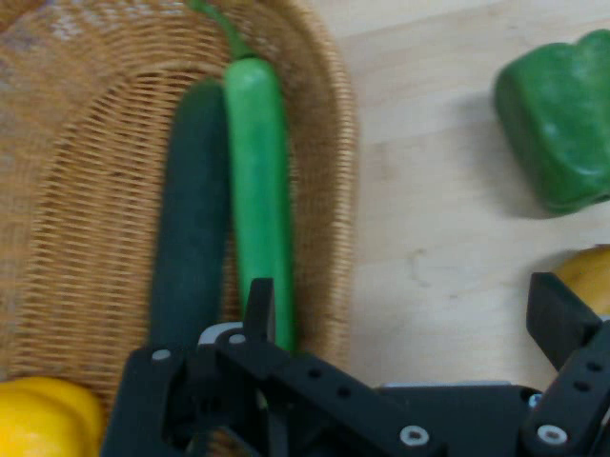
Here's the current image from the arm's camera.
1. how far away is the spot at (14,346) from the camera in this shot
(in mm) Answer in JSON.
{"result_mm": 342}
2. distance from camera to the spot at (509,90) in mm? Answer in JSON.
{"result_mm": 276}
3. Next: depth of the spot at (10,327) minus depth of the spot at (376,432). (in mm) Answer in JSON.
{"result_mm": 249}
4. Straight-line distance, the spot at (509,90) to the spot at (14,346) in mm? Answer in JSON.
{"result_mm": 307}
